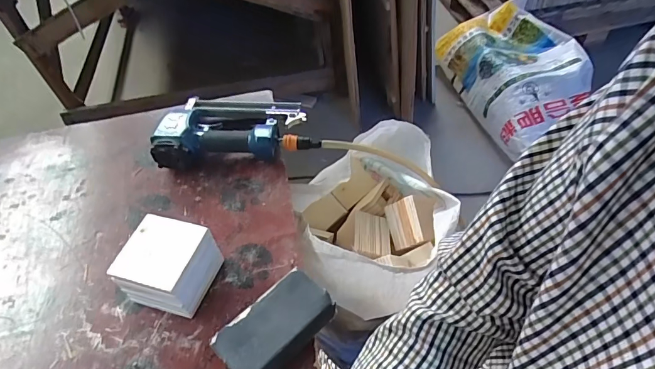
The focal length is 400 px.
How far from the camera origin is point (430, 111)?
5.605ft

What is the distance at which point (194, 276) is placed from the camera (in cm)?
49.9

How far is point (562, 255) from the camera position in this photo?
221mm

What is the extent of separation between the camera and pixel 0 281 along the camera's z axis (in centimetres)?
57.7

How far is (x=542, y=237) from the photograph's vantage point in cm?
27.4

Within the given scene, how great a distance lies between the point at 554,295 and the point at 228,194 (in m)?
0.512

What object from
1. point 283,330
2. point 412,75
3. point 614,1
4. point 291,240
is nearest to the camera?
point 283,330

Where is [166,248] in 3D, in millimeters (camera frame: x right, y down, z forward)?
(-195, 79, 503)

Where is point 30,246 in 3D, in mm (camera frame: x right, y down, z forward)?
(-427, 91, 608)

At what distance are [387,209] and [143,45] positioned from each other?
148.0cm

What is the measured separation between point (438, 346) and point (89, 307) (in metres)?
0.459

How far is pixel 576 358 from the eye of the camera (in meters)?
0.231

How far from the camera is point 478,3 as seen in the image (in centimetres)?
199.5

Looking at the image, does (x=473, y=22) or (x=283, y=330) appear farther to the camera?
(x=473, y=22)

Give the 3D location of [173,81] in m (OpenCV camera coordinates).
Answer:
(-0.708, -0.474, 1.948)

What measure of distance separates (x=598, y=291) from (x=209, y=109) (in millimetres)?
656

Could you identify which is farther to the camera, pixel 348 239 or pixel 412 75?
pixel 412 75

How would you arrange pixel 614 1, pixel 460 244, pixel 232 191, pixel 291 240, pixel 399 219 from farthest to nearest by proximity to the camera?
pixel 614 1, pixel 399 219, pixel 232 191, pixel 291 240, pixel 460 244

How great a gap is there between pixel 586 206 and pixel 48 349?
23.66 inches

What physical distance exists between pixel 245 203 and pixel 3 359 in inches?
13.65

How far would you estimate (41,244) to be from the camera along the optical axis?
609 mm

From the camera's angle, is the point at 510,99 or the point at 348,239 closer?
the point at 348,239

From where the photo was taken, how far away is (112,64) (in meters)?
1.921
